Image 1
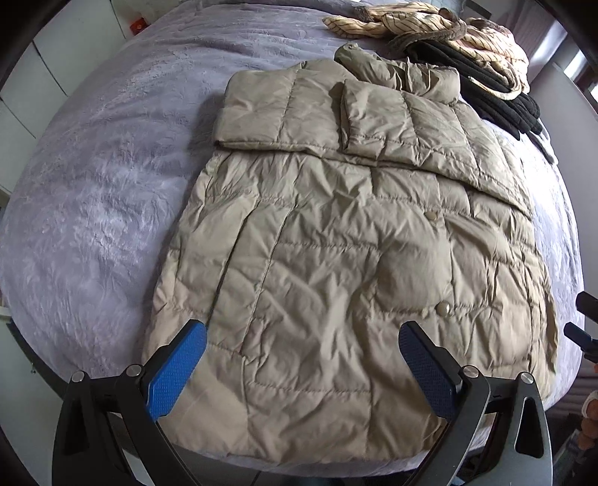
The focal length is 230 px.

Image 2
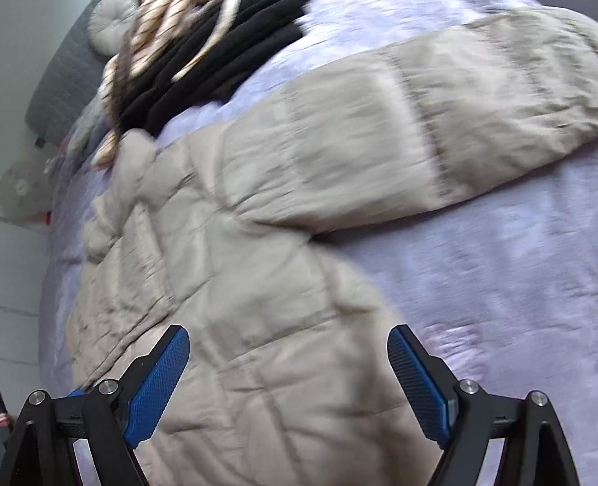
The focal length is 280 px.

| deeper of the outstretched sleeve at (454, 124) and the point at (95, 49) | point at (95, 49) |
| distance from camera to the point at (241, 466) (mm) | 138 |
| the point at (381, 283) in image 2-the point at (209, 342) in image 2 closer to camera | point at (381, 283) in image 2 |
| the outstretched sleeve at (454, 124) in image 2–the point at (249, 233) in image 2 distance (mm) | 160 |
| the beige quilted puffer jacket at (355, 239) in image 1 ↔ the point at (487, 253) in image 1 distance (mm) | 172 |
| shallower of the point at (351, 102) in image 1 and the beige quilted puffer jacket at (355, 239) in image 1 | beige quilted puffer jacket at (355, 239) in image 1 |
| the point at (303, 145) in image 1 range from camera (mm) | 241 |
